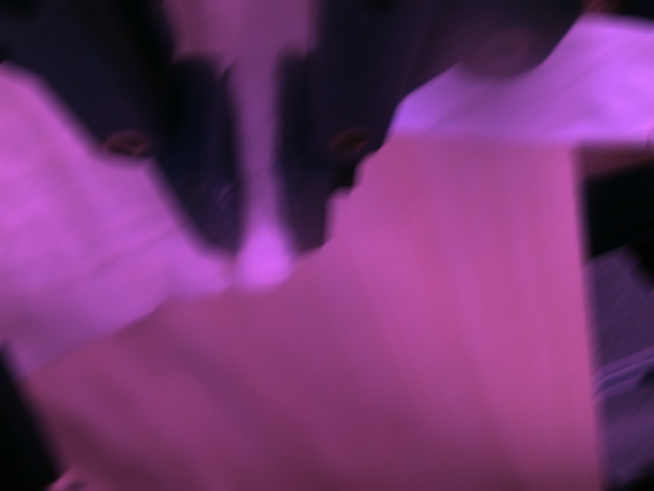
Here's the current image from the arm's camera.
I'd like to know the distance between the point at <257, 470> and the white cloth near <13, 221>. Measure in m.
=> It comes to 0.115 m.
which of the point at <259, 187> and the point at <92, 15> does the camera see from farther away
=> That would be the point at <259, 187>.
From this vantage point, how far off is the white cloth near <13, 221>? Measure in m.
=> The camera is 0.090 m from the white cloth near <13, 221>.
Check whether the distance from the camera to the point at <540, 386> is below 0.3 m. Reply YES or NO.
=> YES
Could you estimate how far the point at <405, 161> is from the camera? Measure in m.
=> 0.117 m from the camera.
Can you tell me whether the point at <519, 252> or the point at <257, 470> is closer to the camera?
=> Looks like the point at <519, 252>.
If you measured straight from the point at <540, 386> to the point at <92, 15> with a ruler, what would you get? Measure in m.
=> Just about 0.169 m.
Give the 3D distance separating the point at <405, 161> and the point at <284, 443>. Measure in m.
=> I'd say 0.102 m.
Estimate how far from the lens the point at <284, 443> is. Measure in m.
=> That's 0.155 m.
